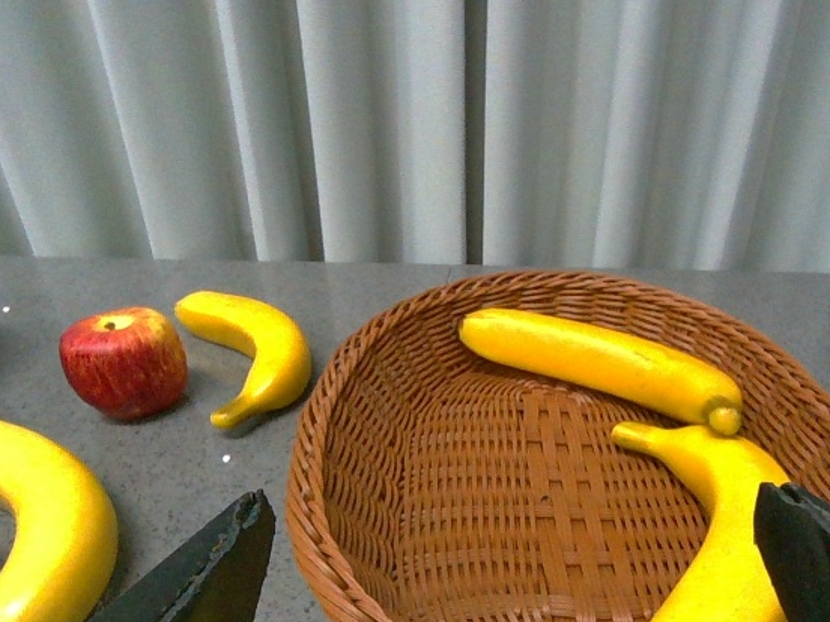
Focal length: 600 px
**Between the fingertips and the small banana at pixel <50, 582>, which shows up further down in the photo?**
the small banana at pixel <50, 582>

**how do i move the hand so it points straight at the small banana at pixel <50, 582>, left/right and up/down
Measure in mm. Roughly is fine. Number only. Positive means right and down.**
(-168, 124)

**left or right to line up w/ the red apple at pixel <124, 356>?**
left

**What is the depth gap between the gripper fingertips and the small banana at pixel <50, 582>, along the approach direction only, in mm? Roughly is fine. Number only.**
87

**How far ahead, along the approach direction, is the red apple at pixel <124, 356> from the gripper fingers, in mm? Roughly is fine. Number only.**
240

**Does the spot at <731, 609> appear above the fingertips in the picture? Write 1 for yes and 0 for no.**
0

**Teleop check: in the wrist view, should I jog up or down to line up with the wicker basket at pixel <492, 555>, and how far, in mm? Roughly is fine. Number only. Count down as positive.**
147

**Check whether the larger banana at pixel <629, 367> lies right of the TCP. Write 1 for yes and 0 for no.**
1

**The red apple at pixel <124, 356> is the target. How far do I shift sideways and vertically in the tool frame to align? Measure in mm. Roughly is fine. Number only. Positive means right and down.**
(-205, 106)

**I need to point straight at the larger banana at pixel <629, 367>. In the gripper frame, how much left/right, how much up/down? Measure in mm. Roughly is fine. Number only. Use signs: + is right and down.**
(101, 111)

